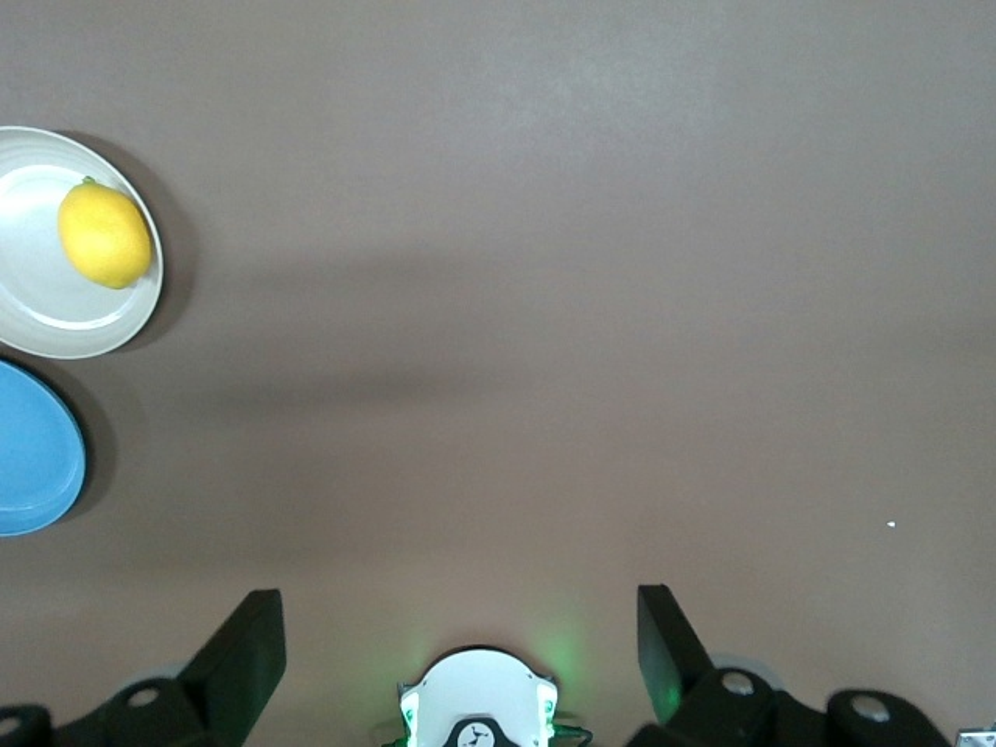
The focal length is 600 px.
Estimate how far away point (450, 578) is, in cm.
66.7
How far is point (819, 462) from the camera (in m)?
0.639
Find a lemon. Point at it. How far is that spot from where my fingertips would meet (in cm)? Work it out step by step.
Where the fingertips would meet: at (462, 595), depth ≈ 16.4 cm
Lemon: at (101, 226), depth ≈ 47.6 cm
Ahead = object depth - fingertip depth = 47.6 - 16.4 = 31.2 cm
Right of the fingertips ≈ -30.8 cm
Down from the fingertips ≈ -17.9 cm
Distance = √(ahead² + right² + down²) = √(31.2² + (-30.8)² + (-17.9)²) = 47.4 cm
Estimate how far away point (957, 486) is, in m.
0.655
